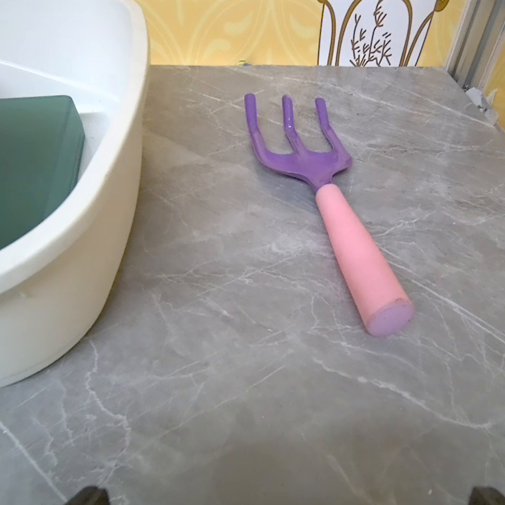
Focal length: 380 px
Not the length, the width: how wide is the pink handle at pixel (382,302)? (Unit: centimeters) 2.3 cm
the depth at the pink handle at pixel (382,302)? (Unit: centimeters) 19.1 cm
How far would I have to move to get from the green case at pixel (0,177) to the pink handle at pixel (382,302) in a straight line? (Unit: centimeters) 22.1 cm
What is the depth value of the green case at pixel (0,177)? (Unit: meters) 0.217 m
